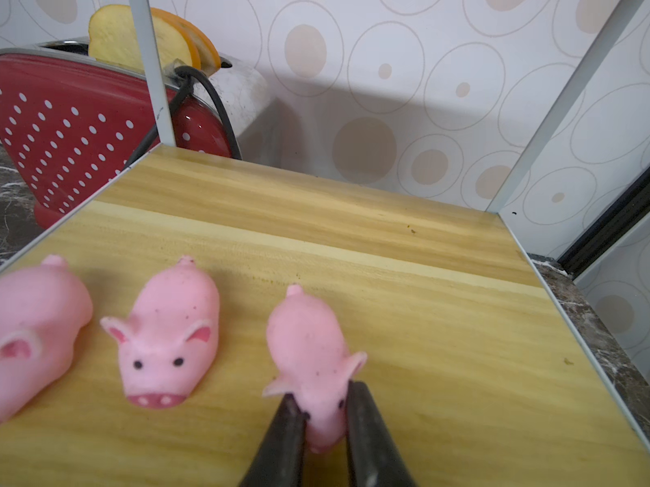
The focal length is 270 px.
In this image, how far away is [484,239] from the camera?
0.673 ft

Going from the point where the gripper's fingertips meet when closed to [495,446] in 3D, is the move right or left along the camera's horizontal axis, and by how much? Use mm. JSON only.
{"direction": "right", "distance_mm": 65}

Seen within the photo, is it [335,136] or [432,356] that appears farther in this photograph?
[335,136]

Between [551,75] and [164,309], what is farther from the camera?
[551,75]

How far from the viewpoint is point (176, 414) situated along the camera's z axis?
9.6 centimetres

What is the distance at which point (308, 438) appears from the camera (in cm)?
8.1

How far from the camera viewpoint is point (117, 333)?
0.287ft

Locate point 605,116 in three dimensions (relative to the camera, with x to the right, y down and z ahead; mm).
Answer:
(395, -167, 379)

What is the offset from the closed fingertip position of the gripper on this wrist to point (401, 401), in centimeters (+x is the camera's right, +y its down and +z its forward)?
(3.0, 1.0, 1.6)

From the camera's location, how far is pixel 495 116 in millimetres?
395

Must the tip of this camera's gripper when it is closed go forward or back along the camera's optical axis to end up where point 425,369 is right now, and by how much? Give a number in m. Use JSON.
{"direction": "forward", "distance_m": 0.027}

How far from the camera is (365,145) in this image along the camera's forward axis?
441mm

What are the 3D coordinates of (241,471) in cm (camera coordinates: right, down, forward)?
(-2.7, 6.9, 8.9)

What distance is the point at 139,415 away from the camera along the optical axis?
3.70 inches

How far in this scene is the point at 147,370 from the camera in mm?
86

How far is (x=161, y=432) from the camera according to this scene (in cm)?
9.2

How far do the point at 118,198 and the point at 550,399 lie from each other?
0.252 meters

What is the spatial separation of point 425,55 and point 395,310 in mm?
355

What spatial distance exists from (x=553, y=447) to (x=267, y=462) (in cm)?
11.9

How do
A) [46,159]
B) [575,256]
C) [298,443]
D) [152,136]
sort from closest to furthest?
[298,443]
[152,136]
[46,159]
[575,256]

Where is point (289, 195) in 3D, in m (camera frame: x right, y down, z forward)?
(-0.026, -0.033, 0.201)

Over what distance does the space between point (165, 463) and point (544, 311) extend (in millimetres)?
200

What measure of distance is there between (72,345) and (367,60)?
16.10 inches

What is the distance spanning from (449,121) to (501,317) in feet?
1.113

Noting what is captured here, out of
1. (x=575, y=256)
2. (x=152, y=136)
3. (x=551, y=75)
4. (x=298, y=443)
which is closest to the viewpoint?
(x=298, y=443)

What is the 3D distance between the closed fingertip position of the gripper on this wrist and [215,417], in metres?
0.041

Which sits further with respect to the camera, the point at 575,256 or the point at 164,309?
the point at 575,256
